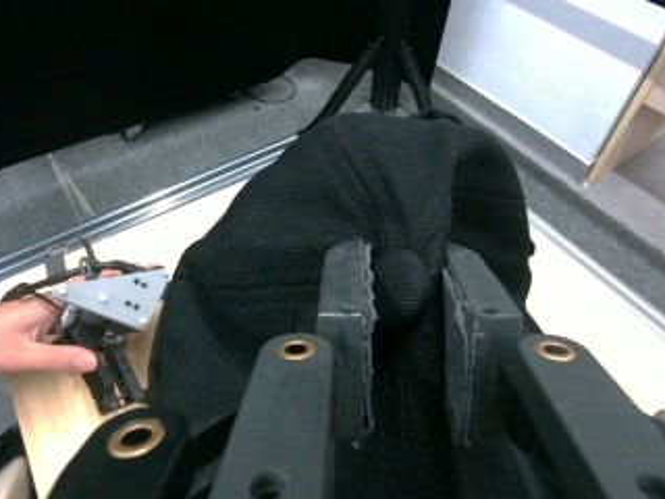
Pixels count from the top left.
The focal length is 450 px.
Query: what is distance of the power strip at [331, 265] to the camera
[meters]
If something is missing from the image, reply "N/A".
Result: N/A
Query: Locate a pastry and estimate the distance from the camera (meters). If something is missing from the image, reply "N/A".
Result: N/A
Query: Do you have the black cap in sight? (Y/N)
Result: Y
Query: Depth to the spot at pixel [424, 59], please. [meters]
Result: About 1.51 m
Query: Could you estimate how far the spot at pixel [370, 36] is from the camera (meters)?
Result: About 1.72 m
